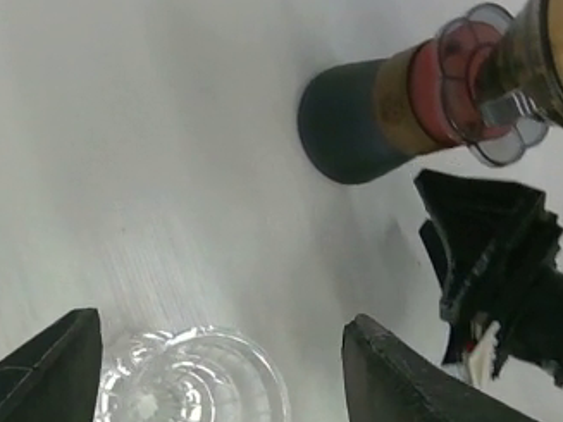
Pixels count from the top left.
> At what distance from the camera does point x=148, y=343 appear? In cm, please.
Roughly 42.0 cm.
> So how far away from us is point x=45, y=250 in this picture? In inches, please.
Around 15.4 in.
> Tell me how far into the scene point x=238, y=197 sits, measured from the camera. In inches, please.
18.4 in, roughly.
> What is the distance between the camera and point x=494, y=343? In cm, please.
Maybe 40.8 cm.
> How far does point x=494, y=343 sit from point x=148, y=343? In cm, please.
Straight line: 21.1 cm.
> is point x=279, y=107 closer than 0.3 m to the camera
no
